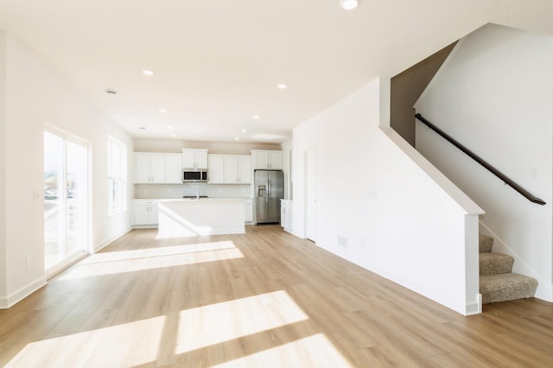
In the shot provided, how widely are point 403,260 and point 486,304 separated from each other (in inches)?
35.0

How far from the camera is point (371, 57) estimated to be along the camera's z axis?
333 centimetres

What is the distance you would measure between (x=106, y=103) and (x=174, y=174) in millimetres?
3884

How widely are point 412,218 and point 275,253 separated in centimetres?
261

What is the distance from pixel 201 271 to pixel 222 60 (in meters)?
2.90

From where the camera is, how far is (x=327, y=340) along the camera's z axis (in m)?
2.21

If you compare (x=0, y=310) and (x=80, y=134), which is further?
(x=80, y=134)

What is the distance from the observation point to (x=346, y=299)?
3.05 metres

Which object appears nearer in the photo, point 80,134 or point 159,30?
point 159,30

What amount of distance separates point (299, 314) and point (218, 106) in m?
4.03

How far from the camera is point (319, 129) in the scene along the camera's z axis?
5824mm

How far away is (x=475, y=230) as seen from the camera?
9.04 ft

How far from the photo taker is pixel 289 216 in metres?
7.70

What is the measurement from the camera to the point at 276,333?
7.68 ft

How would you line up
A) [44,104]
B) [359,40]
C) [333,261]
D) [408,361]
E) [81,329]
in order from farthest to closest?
1. [333,261]
2. [44,104]
3. [359,40]
4. [81,329]
5. [408,361]

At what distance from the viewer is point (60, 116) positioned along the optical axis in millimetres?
3994

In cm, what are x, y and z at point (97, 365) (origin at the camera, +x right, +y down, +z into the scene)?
(-121, 123, 189)

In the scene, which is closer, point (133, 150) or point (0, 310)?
point (0, 310)

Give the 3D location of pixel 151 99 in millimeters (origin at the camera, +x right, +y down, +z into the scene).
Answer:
(-2184, -1474, 4895)

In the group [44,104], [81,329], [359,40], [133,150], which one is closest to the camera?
[81,329]

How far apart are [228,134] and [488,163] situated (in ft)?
20.4

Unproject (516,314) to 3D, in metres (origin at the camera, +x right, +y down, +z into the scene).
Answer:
(2.28, 1.25, 2.67)

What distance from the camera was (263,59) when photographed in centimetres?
337
